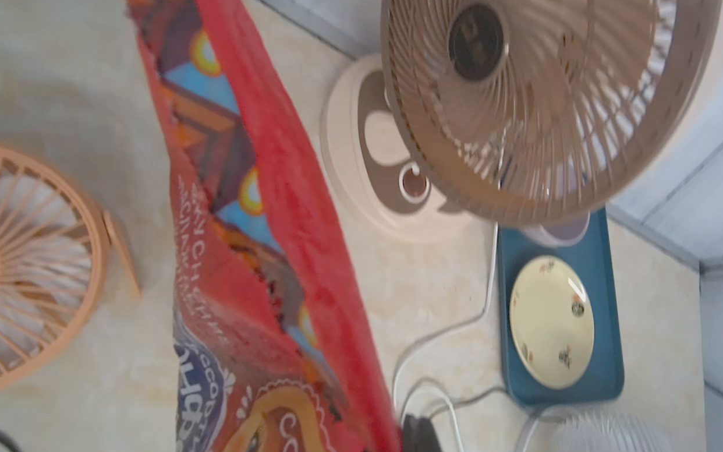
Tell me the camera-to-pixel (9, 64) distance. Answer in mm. Looks like 310 millimeters.
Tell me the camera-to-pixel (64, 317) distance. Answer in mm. Looks like 241 millimeters.
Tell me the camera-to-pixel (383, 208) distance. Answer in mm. Looks like 402 millimeters.
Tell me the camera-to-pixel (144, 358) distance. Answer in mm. Looks like 314 millimeters.
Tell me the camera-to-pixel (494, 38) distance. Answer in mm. Looks like 264 millimeters.
